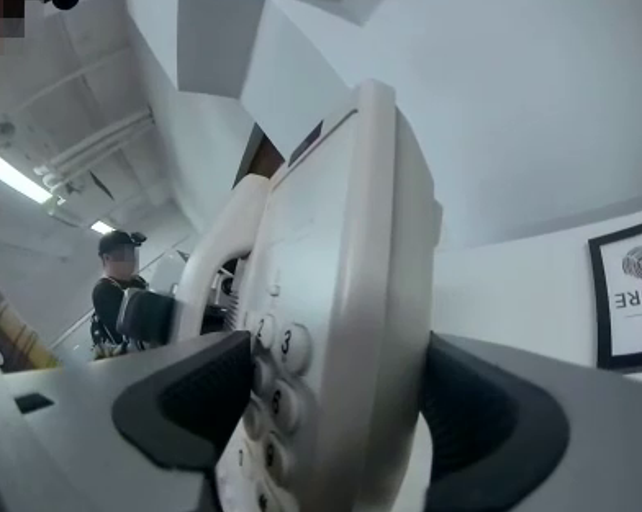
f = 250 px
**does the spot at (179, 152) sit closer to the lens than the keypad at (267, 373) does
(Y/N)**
N

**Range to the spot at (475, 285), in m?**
About 0.403 m.

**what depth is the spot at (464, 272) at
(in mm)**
Maybe 451 mm.

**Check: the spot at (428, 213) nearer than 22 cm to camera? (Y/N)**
Y

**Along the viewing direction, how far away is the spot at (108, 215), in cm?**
334.1 cm.

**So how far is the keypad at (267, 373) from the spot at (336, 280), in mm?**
Approximately 49 mm.

